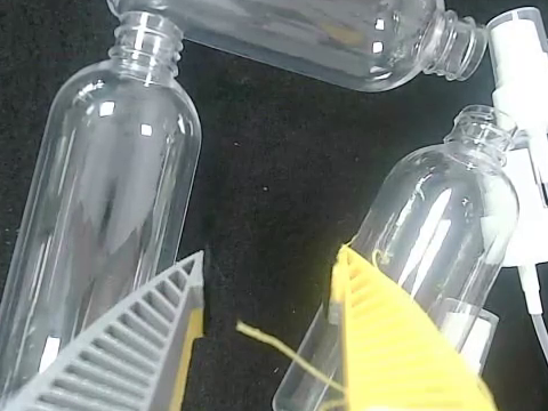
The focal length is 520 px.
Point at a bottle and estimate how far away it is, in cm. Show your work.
Pixel: (117, 160)
Opposite edges: (27, 202), (178, 241)
Size in the image = √((178 - 27)² + (241 - 202)²) = 156 px
Real size ≈ 4.3 cm
Depth = focal length × real size / size in the image = 520 × 4.3 / 156 = 14.3 cm
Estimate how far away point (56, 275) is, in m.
0.133
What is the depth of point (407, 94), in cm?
18.3
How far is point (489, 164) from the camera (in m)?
0.149
